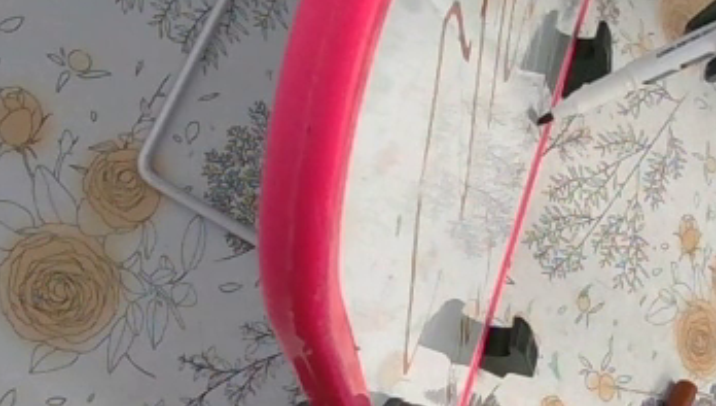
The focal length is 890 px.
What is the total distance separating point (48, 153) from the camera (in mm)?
293

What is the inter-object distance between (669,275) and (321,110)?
0.41 metres

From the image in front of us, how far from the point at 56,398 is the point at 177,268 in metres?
0.06

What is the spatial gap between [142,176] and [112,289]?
40mm

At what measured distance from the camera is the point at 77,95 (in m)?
0.30

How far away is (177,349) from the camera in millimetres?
302

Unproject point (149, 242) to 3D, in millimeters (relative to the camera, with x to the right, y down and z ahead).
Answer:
(-71, 14, 304)

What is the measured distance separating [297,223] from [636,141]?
1.322 ft

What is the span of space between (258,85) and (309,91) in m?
0.27

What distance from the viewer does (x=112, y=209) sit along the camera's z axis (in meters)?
0.30

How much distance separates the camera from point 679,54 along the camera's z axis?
0.30 m

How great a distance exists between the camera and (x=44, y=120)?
294mm

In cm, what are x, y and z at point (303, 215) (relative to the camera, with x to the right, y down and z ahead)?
(-0.5, 0.1, 8.1)

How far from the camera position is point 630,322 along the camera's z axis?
42.8 centimetres

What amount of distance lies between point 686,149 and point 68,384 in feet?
1.13

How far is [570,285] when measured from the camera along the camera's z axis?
0.41 m

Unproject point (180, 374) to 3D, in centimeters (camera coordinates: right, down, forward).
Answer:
(-6.1, 5.9, 30.1)

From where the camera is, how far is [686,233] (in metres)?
0.46
